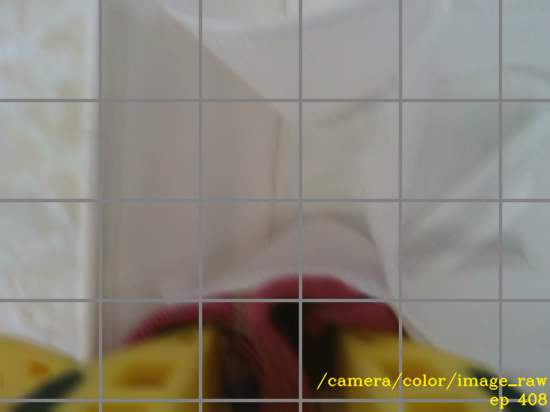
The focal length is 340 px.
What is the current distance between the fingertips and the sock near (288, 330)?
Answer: approx. 0.008m
